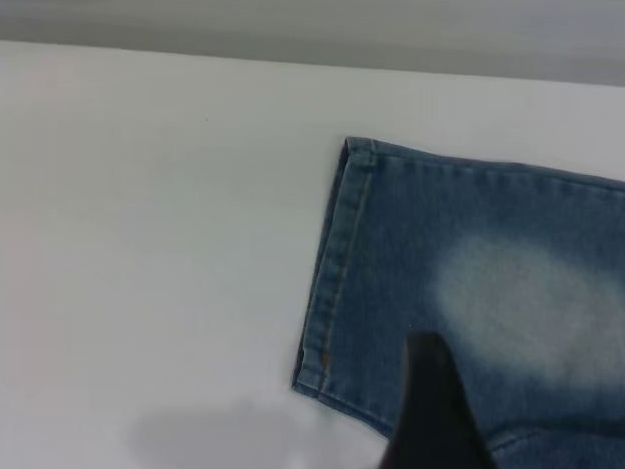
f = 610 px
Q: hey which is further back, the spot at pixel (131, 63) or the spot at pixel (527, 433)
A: the spot at pixel (131, 63)
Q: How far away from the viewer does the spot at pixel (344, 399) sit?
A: approx. 39.1cm
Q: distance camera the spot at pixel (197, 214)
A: approx. 43.0cm
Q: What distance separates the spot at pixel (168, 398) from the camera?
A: approx. 38.2cm
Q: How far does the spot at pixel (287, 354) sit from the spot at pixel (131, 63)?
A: approx. 25.1cm
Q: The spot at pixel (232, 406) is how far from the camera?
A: approx. 38.5cm
